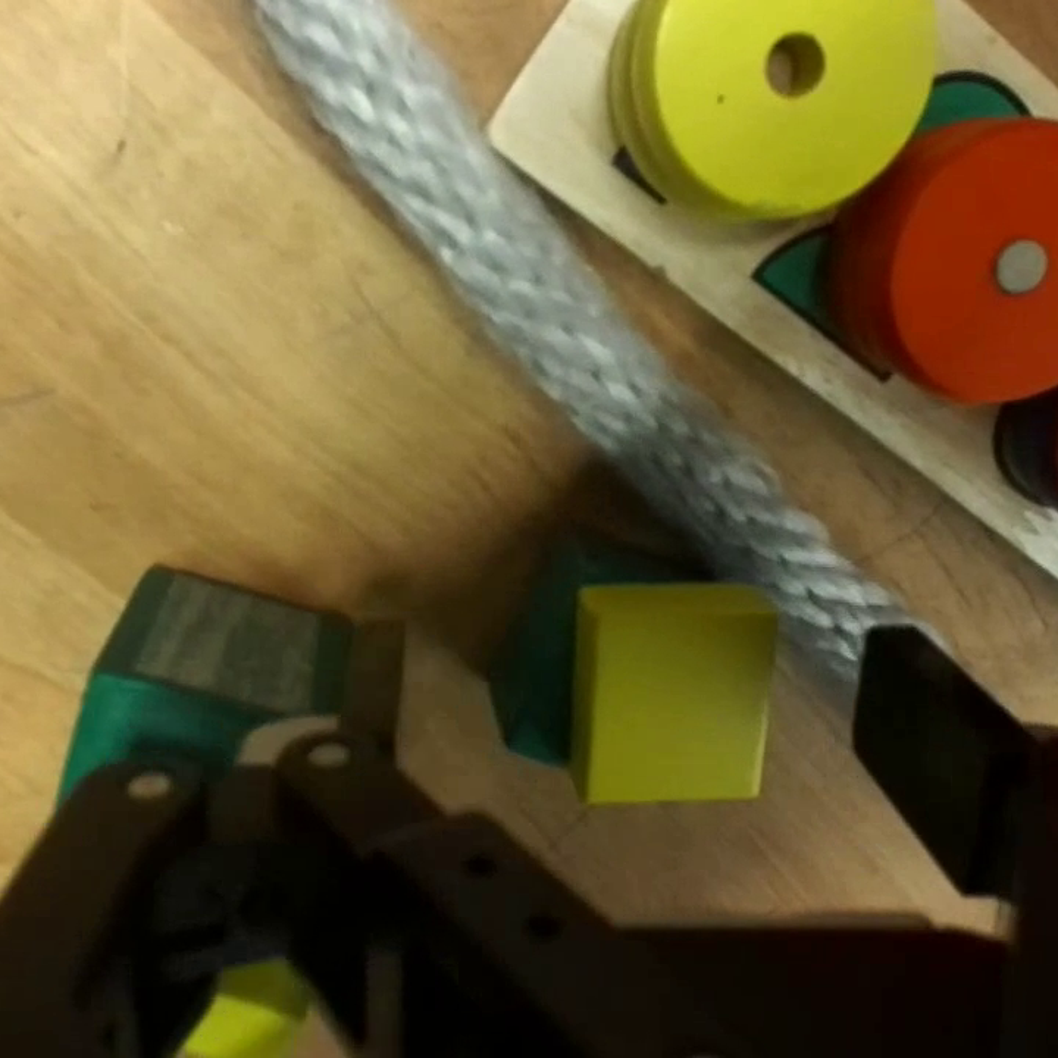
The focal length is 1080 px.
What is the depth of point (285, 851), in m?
0.113
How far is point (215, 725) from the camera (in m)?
0.142
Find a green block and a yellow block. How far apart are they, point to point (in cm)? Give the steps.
Green block: at (529, 673), depth ≈ 17.0 cm
Yellow block: at (673, 681), depth ≈ 15.3 cm
Gap across the image ≈ 1.9 cm
Depth gap = 17.0 - 15.3 = 1.7 cm
Straight-line distance = √(gap across the image² + depth gap²) = √(1.9² + 1.7²) = 2.5 cm
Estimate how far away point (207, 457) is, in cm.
17.6
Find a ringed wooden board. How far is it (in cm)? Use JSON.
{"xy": [548, 130], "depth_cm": 15.2}
